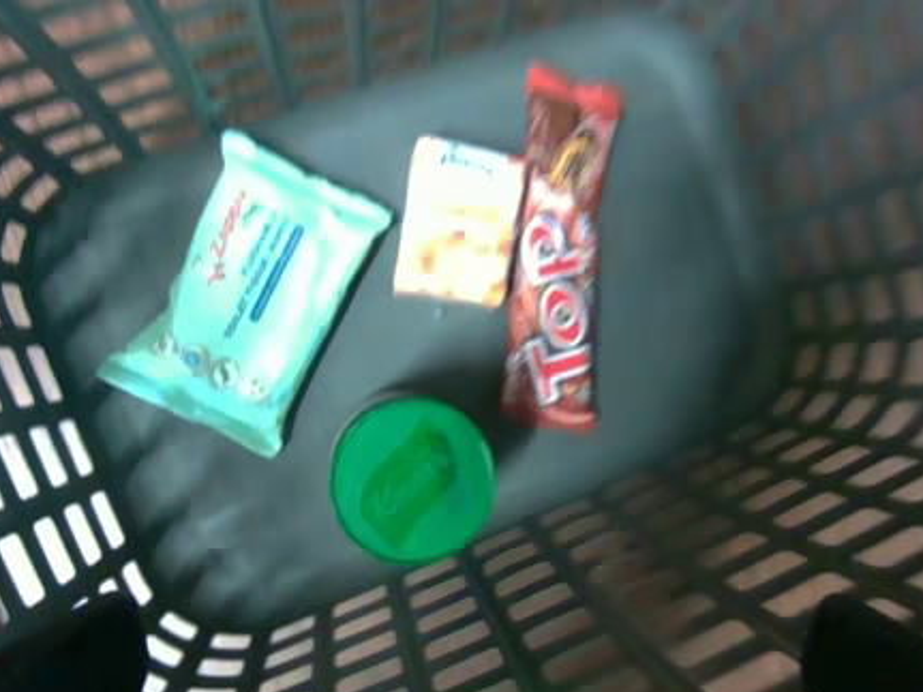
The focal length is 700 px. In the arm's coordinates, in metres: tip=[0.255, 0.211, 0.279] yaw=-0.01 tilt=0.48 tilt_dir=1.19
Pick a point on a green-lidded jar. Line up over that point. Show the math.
Green-lidded jar: pixel (414, 480)
Where the gripper would land: (382, 466)
Error right in the picture ≈ 0.012 m
Error up in the picture ≈ -0.006 m
Picture right, in the arm's axes = (cos(yaw), sin(yaw)) = (cos(-0.01), sin(-0.01)) = (1.000, -0.010)
Picture up, in the arm's axes = (-sin(yaw), cos(yaw)) = (0.010, 1.000)
Move = error right × picture right + error up × picture up = 0.012 × (1.000, -0.010) + (-0.006) × (0.010, 1.000) = (0.012, -0.006) m
Target = tip + move = (0.255, 0.211) + (0.012, -0.006) = (0.267, 0.205) m
Distance to move = √(0.012² + (-0.006)²) = 0.013 m
Lined up already (within 0.02 m)? 0.013 < 0.02, so yes
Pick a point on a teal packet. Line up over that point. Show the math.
Teal packet: pixel (215, 363)
Where the gripper would land: (382, 466)
Error right in the picture ≈ -0.072 m
Error up in the picture ≈ 0.039 m
Picture right, in the arm's axes = (cos(yaw), sin(yaw)) = (cos(-0.01), sin(-0.01)) = (1.000, -0.010)
Picture up, in the arm's axes = (-sin(yaw), cos(yaw)) = (0.010, 1.000)
Move = error right × picture right + error up × picture up = -0.072 × (1.000, -0.010) + 0.039 × (0.010, 1.000) = (-0.072, 0.040) m
Target = tip + move = (0.255, 0.211) + (-0.072, 0.040) = (0.183, 0.251) m
Distance to move = √((-0.072)² + 0.040²) = 0.082 m
Lined up already (within 0.02 m)? 0.082 ≥ 0.02, so no
